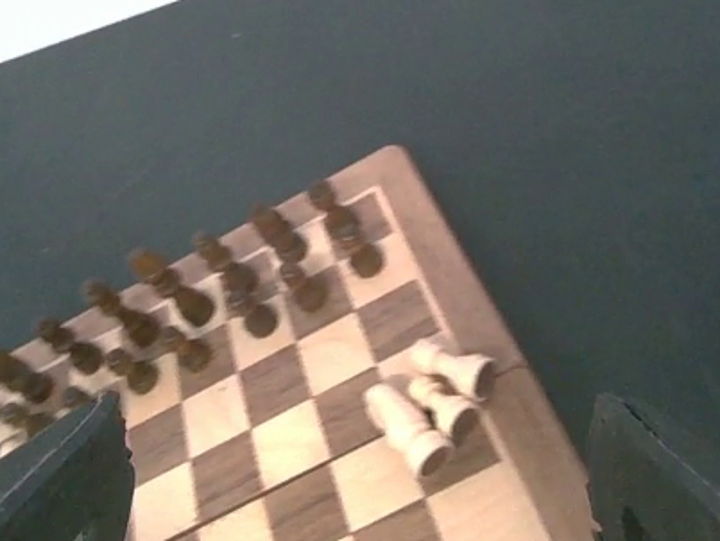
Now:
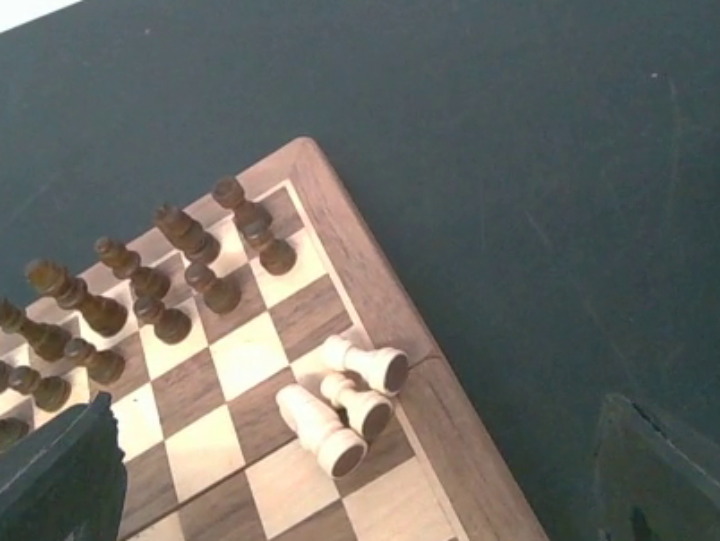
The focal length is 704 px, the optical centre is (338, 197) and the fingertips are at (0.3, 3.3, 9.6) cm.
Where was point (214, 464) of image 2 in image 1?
[300, 455]
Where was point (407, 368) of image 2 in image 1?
[494, 375]
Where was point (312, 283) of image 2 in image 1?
[400, 288]
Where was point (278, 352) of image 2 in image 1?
[365, 351]
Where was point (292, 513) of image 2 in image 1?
[377, 508]
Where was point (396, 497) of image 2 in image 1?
[482, 500]
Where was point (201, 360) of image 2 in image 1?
[288, 355]
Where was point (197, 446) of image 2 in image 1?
[283, 437]
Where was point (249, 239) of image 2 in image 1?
[343, 240]
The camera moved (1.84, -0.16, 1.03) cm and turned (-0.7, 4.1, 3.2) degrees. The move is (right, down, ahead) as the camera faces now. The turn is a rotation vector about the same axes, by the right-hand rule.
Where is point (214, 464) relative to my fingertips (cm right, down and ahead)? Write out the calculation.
Same point in image 1: (300, 455)
Lens distortion: small
Corrected for the turn = (300, 455) rotated by (0.7, -4.1, -3.2) degrees = (264, 450)
Shift in x = 264 − 214 = 50 px
Pixels from centre = 264 − 338 = -74 px
Depth = (focal length × move right − pixels from centre × move ahead) ÷ shift = (704 × 1.84 − (-74) × 1.03) ÷ 50 = (1295.36 − (-76.22)) ÷ 50 = 1371.58 ÷ 50 = 27.4 cm
Right of the camera = (x − centre x) × depth ÷ focal length = (214 − 338) × 27.4 ÷ 704 = -4.8 cm
Down from the camera = (y − centre y) × depth ÷ focal length = (464 − 197) × 27.4 ÷ 704 = 10.4 cm
From the fingertips = (right, down, depth) − fingertips = (-4.8, 10.4, 27.4) − (0.3, 3.3, 9.6) = (-5.1, 7.1, 17.8) cm
Would closing now pinch that exact spot? no
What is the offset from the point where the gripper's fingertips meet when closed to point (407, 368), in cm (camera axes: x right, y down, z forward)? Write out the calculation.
Same point in image 1: (494, 375)
Lens distortion: small
Corrected for the turn = (494, 375) rotated by (0.7, -4.1, -3.2) degrees = (451, 356)
Shift in x = 451 − 407 = 44 px
Pixels from centre = 451 − 338 = 113 px
Depth = (focal length × move right − pixels from centre × move ahead) ÷ shift = (704 × 1.84 − 113 × 1.03) ÷ 44 = (1295.36 − 116.39) ÷ 44 = 1178.97 ÷ 44 = 26.8 cm
Right of the camera = (x − centre x) × depth ÷ focal length = (407 − 338) × 26.8 ÷ 704 = 2.6 cm
Down from the camera = (y − centre y) × depth ÷ focal length = (368 − 197) × 26.8 ÷ 704 = 6.5 cm
From the fingertips = (right, down, depth) − fingertips = (2.6, 6.5, 26.8) − (0.3, 3.3, 9.6) = (2.3, 3.2, 17.2) cm
Would closing now pinch that exact spot? no
